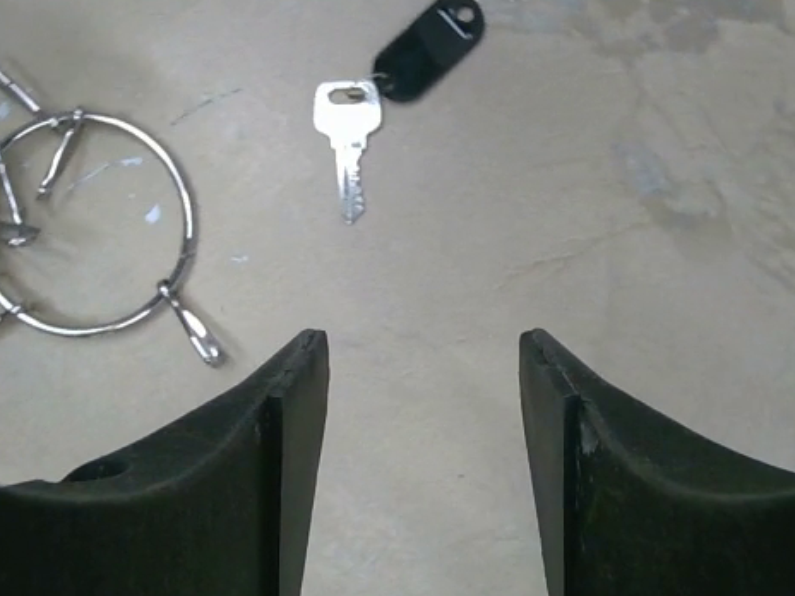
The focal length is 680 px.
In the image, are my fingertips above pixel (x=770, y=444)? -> Yes
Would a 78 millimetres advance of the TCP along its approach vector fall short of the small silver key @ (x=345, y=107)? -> Yes
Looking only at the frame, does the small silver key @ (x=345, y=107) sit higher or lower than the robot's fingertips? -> Higher
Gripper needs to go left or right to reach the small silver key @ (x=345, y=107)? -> Left
